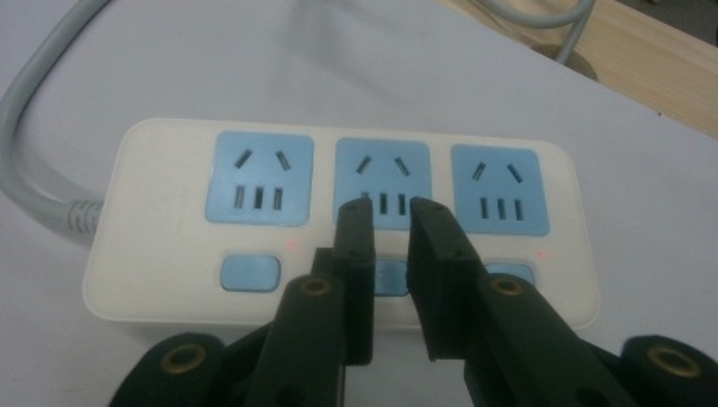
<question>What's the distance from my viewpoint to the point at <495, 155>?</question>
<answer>136 millimetres.</answer>
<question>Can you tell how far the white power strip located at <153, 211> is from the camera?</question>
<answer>119 millimetres.</answer>
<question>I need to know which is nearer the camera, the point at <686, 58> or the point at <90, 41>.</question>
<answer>The point at <90, 41>.</answer>
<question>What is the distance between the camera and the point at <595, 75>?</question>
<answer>222 millimetres.</answer>
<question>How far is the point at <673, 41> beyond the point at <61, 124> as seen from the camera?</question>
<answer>81 millimetres.</answer>
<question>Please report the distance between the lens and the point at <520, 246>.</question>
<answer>125 millimetres.</answer>
